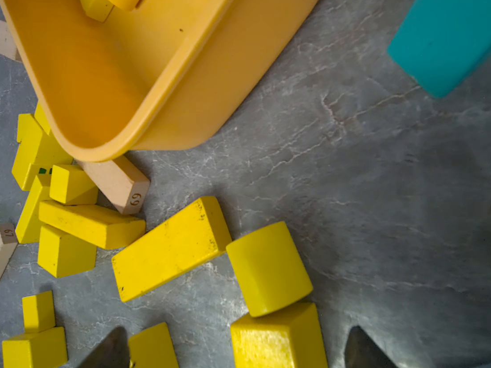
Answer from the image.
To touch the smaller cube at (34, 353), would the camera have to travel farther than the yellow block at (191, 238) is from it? yes
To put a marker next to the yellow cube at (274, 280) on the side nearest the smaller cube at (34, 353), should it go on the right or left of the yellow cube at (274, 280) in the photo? left
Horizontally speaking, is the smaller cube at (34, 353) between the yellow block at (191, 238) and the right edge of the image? no
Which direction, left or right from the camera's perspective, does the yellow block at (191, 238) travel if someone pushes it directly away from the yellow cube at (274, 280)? left
